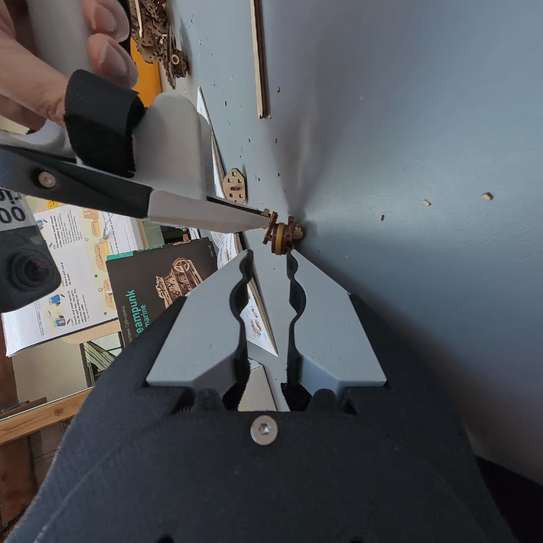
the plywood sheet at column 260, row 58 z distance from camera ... 12.9 cm.
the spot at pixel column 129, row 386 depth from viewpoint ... 6.3 cm.
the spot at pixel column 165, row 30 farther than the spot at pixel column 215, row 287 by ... 20.5 cm.
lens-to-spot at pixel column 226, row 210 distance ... 12.5 cm.
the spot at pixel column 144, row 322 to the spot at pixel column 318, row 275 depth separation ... 25.2 cm.
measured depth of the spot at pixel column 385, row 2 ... 6.7 cm.
